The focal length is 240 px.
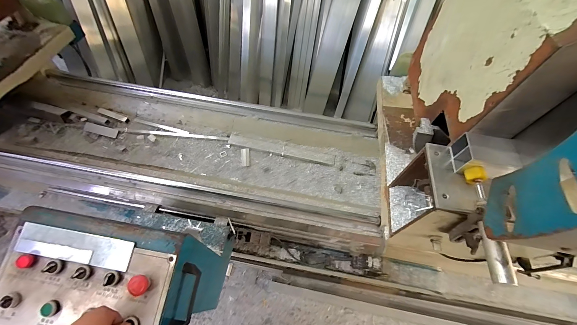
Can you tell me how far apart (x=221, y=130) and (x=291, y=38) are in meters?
0.84

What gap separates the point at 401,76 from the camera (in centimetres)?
117.3

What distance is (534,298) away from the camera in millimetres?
1076

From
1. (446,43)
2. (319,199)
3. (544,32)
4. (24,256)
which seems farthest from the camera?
(319,199)

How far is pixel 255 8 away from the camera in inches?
56.61

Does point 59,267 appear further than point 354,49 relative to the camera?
No

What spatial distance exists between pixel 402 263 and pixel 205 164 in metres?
1.02

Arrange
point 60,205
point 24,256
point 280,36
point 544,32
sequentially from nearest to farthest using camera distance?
point 544,32, point 24,256, point 60,205, point 280,36

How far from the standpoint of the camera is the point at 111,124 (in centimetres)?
116.6

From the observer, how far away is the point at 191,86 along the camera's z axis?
1.98 meters

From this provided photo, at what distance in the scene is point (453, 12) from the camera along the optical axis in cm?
73.0

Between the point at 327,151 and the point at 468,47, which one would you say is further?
the point at 327,151

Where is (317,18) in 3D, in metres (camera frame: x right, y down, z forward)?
(0.181, -0.904, 1.520)

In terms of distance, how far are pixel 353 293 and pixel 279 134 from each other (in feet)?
3.05

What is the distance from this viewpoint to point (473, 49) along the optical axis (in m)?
0.60

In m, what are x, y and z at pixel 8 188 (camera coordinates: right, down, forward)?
(-1.261, 0.118, 1.089)

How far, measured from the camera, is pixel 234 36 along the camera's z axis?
5.394ft

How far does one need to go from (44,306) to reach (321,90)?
63.75 inches

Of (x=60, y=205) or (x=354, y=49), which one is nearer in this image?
(x=60, y=205)

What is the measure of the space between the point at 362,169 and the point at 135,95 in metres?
1.17

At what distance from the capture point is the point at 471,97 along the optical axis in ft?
1.91

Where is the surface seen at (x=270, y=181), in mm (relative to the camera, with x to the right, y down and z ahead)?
(-77, 82, 1055)

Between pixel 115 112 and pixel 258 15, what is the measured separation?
99.4 centimetres
